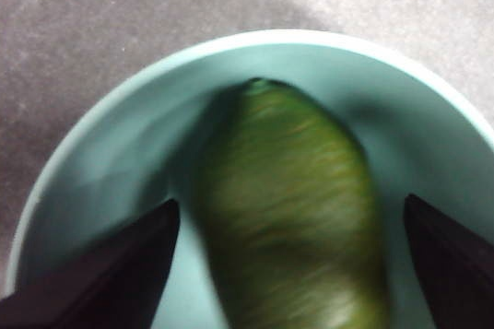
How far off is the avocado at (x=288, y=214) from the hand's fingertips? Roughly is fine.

1 inch

